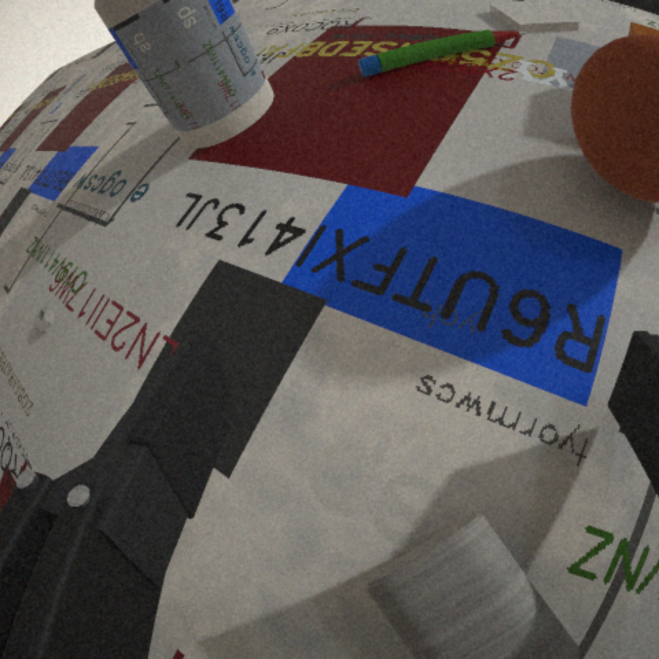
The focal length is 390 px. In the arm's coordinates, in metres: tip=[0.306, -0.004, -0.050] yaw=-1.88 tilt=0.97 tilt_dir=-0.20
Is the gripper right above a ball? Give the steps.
Ball: pixel (652, 118)
Going straight down, the gripper lands at: (437, 401)
Gap right in the picture: about 0.077 m
Gap up in the picture: about 0.067 m
Picture right, in the arm's axes = (cos(yaw), sin(yaw)) = (cos(-1.88), sin(-1.88)) = (-0.304, -0.953)
Picture up, in the arm's axes = (-sin(yaw), cos(yaw)) = (0.953, -0.304)
Move = gap right * picture right + gap up * picture up = 0.077 * (-0.304, -0.953) + 0.067 * (0.953, -0.304) = (0.040, -0.094) m
New position = tip + move = (0.306, -0.004) + (0.040, -0.094) = (0.346, -0.098) m
Distance to move = sqrt(0.040^2 + (-0.094)^2) = 0.102 m
Lined up (within 0.02 m)? 0.102 >= 0.02, so no
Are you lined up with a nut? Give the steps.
Nut: pixel (44, 320)
Going straight down, the gripper lands at: (437, 401)
Gap right in the picture: about -0.211 m
Gap up in the picture: about 0.045 m
Picture right, in the arm's axes = (cos(yaw), sin(yaw)) = (cos(-1.88), sin(-1.88)) = (-0.304, -0.953)
Picture up, in the arm's axes = (-sin(yaw), cos(yaw)) = (0.953, -0.304)
Move = gap right * picture right + gap up * picture up = -0.211 * (-0.304, -0.953) + 0.045 * (0.953, -0.304) = (0.107, 0.187) m
New position = tip + move = (0.306, -0.004) + (0.107, 0.187) = (0.413, 0.183) m
Distance to move = sqrt(0.107^2 + 0.187^2) = 0.215 m
Lined up (within 0.02 m)? 0.215 >= 0.02, so no
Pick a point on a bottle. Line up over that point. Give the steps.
Bottle: pixel (192, 63)
Going straight down, the gripper lands at: (437, 401)
Gap right in the picture: about -0.106 m
Gap up in the picture: about 0.159 m
Picture right, in the arm's axes = (cos(yaw), sin(yaw)) = (cos(-1.88), sin(-1.88)) = (-0.304, -0.953)
Picture up, in the arm's axes = (-sin(yaw), cos(yaw)) = (0.953, -0.304)
Move = gap right * picture right + gap up * picture up = -0.106 * (-0.304, -0.953) + 0.159 * (0.953, -0.304) = (0.184, 0.053) m
New position = tip + move = (0.306, -0.004) + (0.184, 0.053) = (0.490, 0.049) m
Distance to move = sqrt(0.184^2 + 0.053^2) = 0.191 m
Lined up before moving (within 0.02 m)? 0.191 >= 0.02, so no
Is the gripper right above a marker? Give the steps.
Marker: pixel (433, 50)
Going straight down, the gripper lands at: (437, 401)
Gap right in the picture: about 0.017 m
Gap up in the picture: about 0.204 m
Picture right, in the arm's axes = (cos(yaw), sin(yaw)) = (cos(-1.88), sin(-1.88)) = (-0.304, -0.953)
Picture up, in the arm's axes = (-sin(yaw), cos(yaw)) = (0.953, -0.304)
Move = gap right * picture right + gap up * picture up = 0.017 * (-0.304, -0.953) + 0.204 * (0.953, -0.304) = (0.189, -0.078) m
New position = tip + move = (0.306, -0.004) + (0.189, -0.078) = (0.495, -0.082) m
Distance to move = sqrt(0.189^2 + (-0.078)^2) = 0.204 m
Lined up (within 0.02 m)? 0.204 >= 0.02, so no
